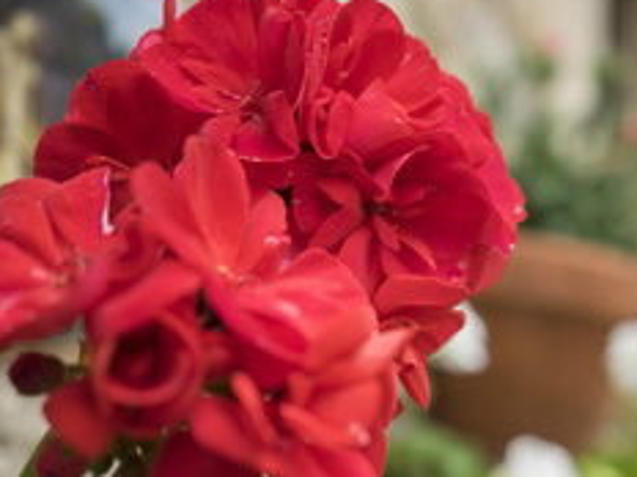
Where along the depth axis is the terracotta flower pot located at <550, 344>, counting from the camera?
Options: 2.74 m | 1.63 m
1.63 m
please estimate depth for the clay pot rim located at <577, 278>
Options: 1.59 m | 0.90 m
1.59 m
Let me know the depth of the spot at pixel <550, 431>.
Options: 4.22 m | 1.70 m | 2.68 m
1.70 m
As seen in the photo, which lies farther from the camera: the spot at pixel <448, 409> or the spot at pixel <182, 363>?
Options: the spot at pixel <182, 363> | the spot at pixel <448, 409>
the spot at pixel <448, 409>
Can you measure the clay pot rim located at <577, 278> to the terracotta flower pot located at <550, 344>?
Options: 0.08 m | 0.13 m
0.08 m
